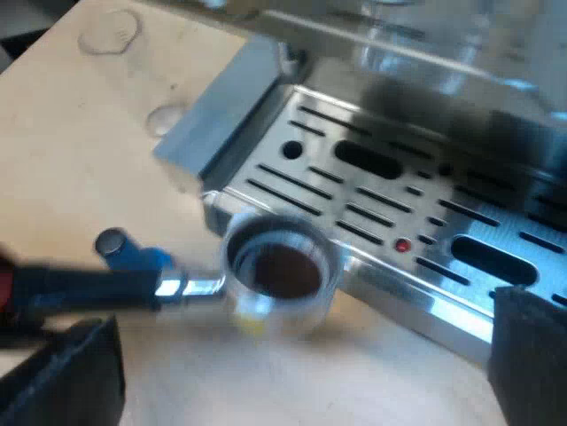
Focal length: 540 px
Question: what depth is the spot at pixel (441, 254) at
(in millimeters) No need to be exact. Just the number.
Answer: 357

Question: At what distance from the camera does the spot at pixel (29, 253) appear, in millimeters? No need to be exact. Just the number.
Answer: 480

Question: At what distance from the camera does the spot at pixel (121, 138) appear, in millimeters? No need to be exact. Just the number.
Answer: 532

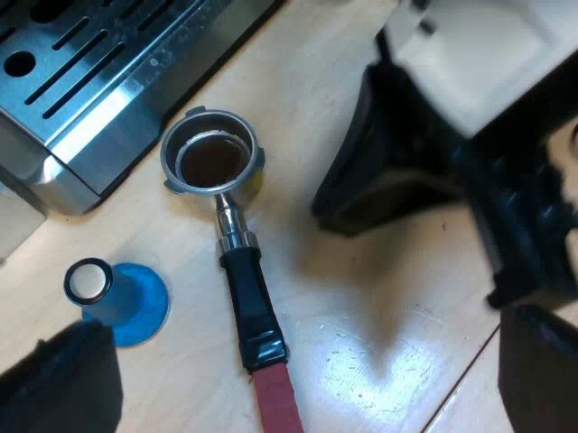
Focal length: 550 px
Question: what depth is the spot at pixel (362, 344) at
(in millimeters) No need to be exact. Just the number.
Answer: 331

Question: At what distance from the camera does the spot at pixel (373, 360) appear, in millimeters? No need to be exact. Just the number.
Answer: 328

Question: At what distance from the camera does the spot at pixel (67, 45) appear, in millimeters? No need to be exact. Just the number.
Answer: 336

